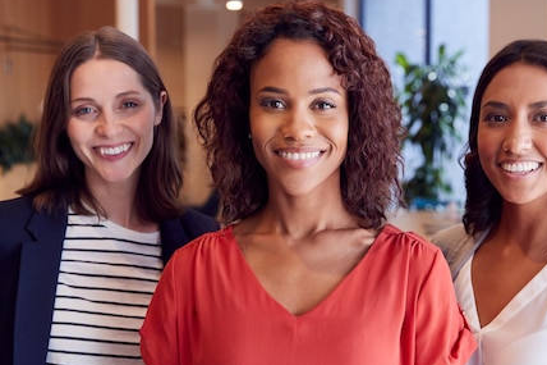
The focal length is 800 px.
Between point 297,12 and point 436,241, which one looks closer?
point 297,12

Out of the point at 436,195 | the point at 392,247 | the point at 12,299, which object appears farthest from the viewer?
the point at 436,195

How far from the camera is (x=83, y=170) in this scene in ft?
6.36

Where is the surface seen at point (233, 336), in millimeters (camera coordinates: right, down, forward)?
(-70, 266, 1380)

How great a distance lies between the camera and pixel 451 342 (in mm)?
1384

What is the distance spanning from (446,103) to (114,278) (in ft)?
22.0

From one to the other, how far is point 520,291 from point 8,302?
3.57ft

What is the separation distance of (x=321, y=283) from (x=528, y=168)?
1.76ft

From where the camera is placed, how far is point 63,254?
181 centimetres

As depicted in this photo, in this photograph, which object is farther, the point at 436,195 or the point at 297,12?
the point at 436,195

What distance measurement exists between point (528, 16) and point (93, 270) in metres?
6.59

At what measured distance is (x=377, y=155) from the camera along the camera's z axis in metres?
1.48

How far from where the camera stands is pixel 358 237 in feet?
4.85

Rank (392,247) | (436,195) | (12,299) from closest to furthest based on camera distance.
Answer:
(392,247)
(12,299)
(436,195)

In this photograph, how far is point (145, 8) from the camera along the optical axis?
1139cm

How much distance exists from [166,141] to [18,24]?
9491 mm

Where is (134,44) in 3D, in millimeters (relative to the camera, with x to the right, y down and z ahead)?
(-326, -325, 1896)

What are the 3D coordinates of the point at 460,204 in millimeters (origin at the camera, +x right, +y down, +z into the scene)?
(1747, 203, 7450)

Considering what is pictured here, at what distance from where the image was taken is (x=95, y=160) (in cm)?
180

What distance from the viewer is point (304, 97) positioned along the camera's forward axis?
1396 mm

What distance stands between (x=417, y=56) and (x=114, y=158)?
27.4 ft

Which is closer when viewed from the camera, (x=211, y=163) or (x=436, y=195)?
(x=211, y=163)

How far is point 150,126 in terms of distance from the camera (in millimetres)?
1868
